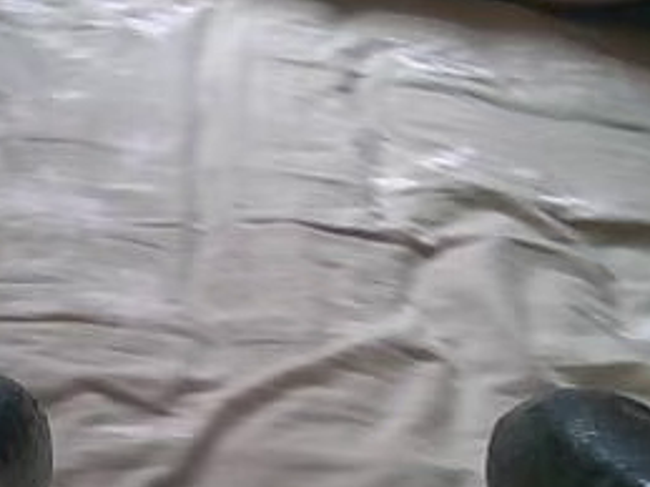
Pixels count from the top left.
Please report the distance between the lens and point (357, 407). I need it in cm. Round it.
54 centimeters

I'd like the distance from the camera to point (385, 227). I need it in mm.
723 millimeters

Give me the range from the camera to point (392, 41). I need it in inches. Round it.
40 inches

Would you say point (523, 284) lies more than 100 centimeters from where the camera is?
no

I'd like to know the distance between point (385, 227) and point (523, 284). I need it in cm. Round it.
10 centimeters

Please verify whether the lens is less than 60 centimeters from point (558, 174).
no

